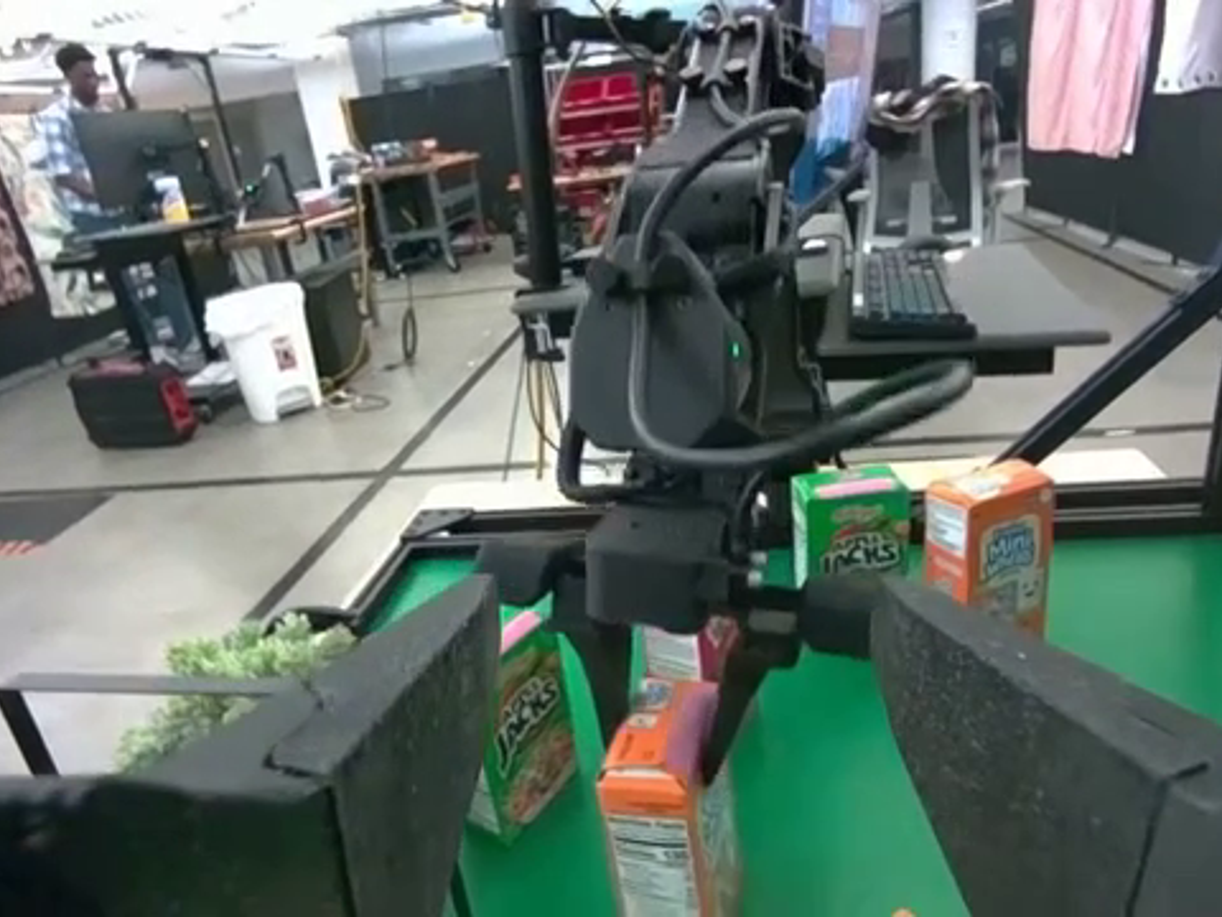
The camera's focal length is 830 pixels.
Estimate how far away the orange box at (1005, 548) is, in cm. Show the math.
Physical span: about 8.2 cm
Edges: (925, 548), (1050, 548)
Apparent span = 1050 - 925 = 125 px
Distance from the camera = focal length * physical span / apparent span = 830 * 8.2 / 125 = 54.4 cm
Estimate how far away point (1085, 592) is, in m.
0.62
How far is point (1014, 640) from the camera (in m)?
0.08
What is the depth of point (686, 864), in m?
0.35
